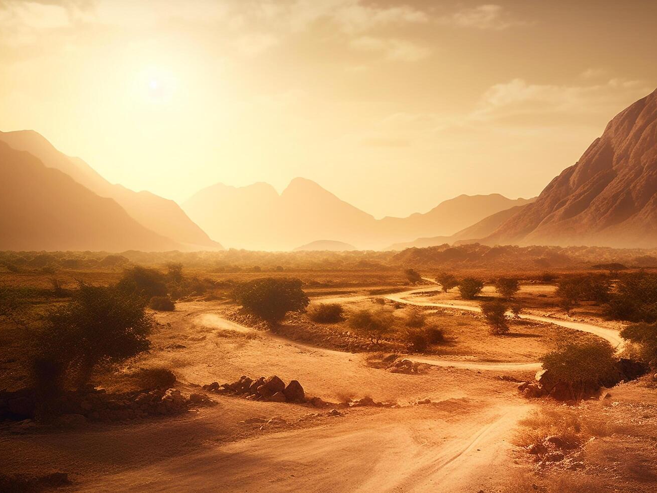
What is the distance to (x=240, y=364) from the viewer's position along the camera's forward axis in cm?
2702

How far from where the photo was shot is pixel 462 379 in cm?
2345

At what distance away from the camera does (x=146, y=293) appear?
53.7 metres

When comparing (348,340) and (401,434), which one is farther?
(348,340)

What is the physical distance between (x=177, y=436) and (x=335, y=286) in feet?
199

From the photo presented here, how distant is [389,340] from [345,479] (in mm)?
21937

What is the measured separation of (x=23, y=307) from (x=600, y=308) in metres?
50.9

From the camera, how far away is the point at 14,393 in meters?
16.0

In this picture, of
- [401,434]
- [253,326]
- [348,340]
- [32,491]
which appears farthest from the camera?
[253,326]

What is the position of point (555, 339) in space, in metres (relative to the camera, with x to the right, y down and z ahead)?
(17.99, 7.38, 32.52)

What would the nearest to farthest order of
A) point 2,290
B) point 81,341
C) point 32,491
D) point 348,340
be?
point 32,491, point 81,341, point 2,290, point 348,340

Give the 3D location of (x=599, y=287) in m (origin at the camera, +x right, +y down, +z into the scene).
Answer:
(31.93, 4.86, 48.00)

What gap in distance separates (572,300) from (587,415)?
129ft

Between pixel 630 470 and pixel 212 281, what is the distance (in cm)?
6885

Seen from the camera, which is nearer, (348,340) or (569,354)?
(569,354)

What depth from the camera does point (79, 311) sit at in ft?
64.1

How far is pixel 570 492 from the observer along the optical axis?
34.6ft

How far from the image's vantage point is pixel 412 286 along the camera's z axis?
77.3 meters

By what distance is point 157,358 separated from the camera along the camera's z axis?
27605 millimetres

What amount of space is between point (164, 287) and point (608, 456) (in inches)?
2182

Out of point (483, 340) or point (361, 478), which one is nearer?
point (361, 478)

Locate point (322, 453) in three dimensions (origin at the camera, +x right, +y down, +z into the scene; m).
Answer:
(-0.16, 6.75, 13.74)

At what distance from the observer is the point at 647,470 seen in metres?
10.9
